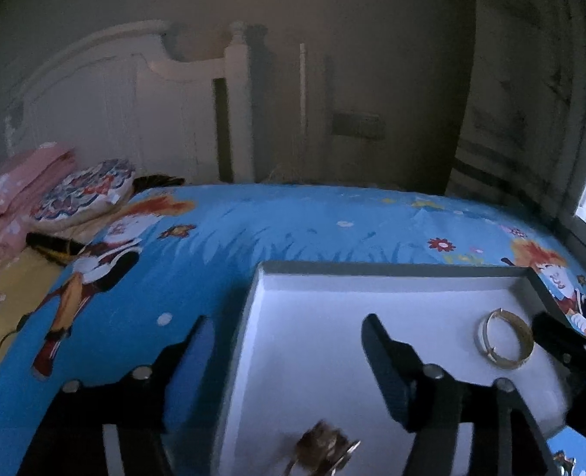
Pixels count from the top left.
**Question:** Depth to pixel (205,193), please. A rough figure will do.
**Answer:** 16 inches.

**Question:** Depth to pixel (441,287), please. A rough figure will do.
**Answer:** 9 inches.

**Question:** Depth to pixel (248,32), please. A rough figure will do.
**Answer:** 26 inches.

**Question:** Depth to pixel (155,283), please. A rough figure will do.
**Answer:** 9 inches.

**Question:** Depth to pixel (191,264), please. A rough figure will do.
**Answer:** 10 inches.

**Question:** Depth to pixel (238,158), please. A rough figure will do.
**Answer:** 34 inches.

